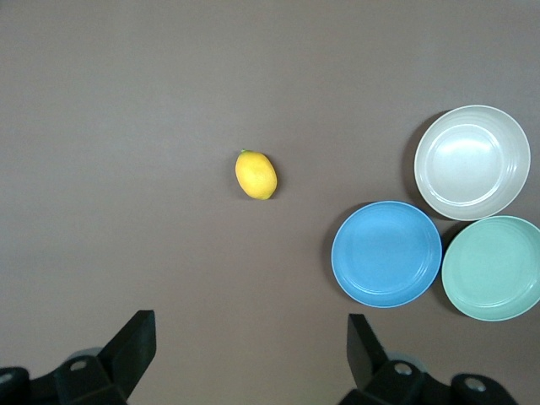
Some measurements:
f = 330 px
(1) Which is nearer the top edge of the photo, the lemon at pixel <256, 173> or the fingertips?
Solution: the lemon at pixel <256, 173>
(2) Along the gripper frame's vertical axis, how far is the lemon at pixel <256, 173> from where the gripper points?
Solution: 8.3 centimeters up
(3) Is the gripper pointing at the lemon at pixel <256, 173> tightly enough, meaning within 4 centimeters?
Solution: no
